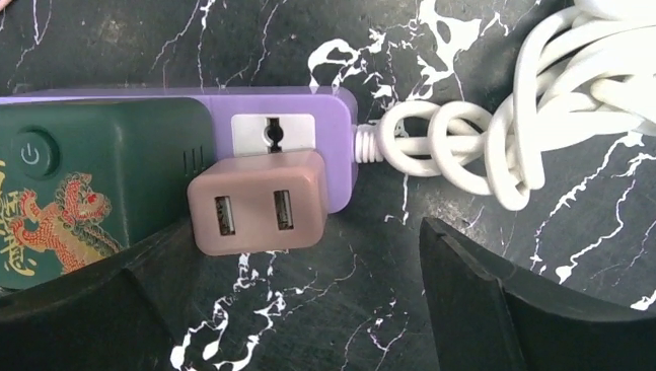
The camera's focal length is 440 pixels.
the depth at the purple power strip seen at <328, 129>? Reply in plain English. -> The estimated depth of the purple power strip seen at <328, 129> from the camera is 166 millimetres.
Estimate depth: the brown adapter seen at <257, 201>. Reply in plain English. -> The range from the camera to the brown adapter seen at <257, 201> is 131 millimetres.
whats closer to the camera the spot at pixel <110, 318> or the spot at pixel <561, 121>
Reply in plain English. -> Looking at the spot at pixel <110, 318> and the spot at pixel <561, 121>, what sits nearer the lens is the spot at pixel <110, 318>.
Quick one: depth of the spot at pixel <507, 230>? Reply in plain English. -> As far as I can tell, the spot at pixel <507, 230> is 206 millimetres from the camera.
